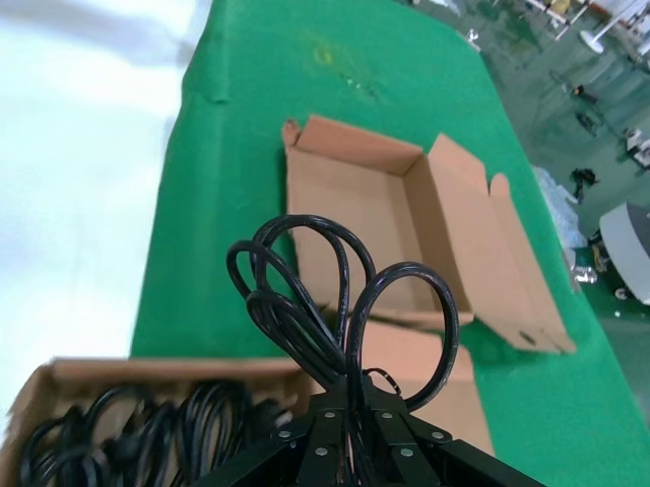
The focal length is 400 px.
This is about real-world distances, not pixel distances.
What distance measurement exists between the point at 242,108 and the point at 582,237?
7.812ft

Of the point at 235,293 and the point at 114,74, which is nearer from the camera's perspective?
the point at 235,293

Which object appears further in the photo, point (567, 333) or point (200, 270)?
point (567, 333)

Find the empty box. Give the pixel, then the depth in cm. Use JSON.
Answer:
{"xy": [384, 218], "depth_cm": 52.7}

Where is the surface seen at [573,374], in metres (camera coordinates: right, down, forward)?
(0.332, 0.175, 0.530)

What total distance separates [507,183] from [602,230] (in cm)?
181.5

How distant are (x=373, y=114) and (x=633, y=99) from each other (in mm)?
4786

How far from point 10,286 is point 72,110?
201mm

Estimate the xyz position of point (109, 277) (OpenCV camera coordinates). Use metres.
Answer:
(-0.194, 0.028, 0.351)

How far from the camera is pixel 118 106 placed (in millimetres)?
441

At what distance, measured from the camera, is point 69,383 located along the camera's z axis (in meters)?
0.279

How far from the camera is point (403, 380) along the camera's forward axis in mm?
386

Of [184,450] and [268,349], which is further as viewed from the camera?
[268,349]

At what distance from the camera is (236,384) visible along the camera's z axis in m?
0.332

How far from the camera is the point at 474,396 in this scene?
0.443 m

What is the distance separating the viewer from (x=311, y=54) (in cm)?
64.1

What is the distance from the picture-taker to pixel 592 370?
55.0 cm

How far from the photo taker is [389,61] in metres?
0.740
